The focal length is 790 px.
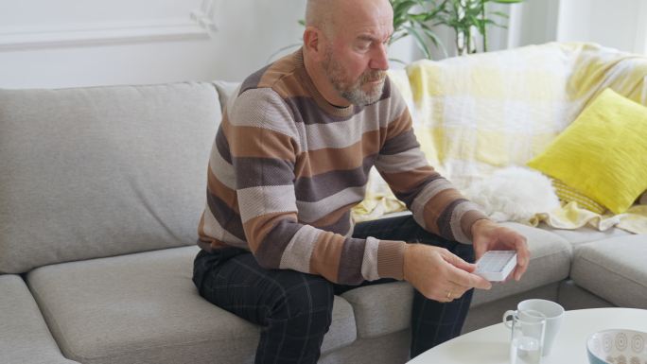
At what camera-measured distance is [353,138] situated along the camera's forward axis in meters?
1.79

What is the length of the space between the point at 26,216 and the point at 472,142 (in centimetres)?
140

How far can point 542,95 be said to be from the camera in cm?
272

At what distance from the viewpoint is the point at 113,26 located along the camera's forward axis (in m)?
2.64

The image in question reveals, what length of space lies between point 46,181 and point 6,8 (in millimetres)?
772

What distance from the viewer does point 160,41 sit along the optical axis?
2742 millimetres

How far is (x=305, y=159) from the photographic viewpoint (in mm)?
1690

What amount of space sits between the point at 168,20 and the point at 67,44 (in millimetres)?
353

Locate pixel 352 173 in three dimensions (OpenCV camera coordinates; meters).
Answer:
(0.07, -0.02, 1.82)

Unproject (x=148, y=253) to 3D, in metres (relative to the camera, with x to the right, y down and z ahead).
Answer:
(-0.47, 0.19, 2.11)

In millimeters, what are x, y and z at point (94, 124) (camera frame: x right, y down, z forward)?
(-600, -151, 2072)

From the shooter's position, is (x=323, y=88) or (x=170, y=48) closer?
(x=323, y=88)

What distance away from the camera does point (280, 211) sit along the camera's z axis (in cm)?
157

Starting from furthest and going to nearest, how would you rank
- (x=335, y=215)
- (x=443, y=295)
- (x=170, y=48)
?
(x=170, y=48) → (x=335, y=215) → (x=443, y=295)

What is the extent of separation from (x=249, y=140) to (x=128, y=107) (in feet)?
2.24

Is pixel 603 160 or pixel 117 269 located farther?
pixel 603 160

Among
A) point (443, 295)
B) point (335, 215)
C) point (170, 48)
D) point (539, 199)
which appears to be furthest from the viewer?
point (170, 48)

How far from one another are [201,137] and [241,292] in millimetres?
694

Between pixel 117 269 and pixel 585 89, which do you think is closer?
pixel 117 269

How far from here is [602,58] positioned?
9.02 ft

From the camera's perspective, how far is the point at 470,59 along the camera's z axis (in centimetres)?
269

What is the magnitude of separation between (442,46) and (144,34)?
1139 mm

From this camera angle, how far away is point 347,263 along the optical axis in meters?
1.55
